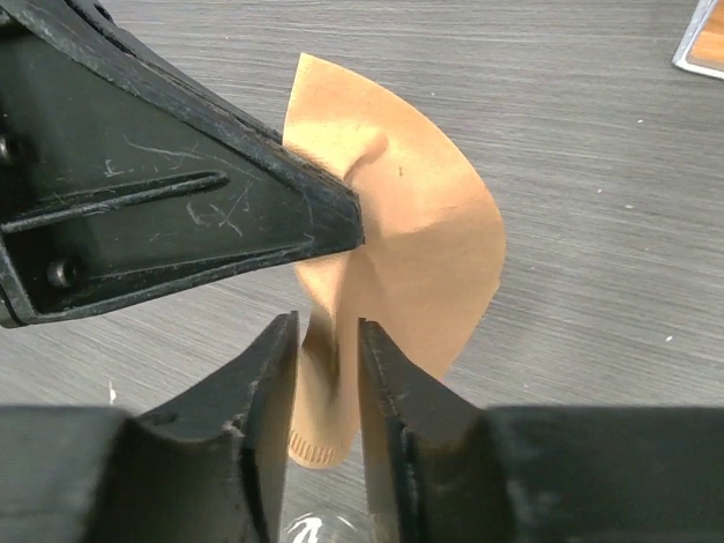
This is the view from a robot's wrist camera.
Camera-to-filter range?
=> 14.0 centimetres
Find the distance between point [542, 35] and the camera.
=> 40.1 centimetres
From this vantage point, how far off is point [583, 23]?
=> 39.2 centimetres
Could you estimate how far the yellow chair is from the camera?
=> I can't answer that: there isn't a yellow chair in the photo.
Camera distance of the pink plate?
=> I don't see any pink plate in this image.
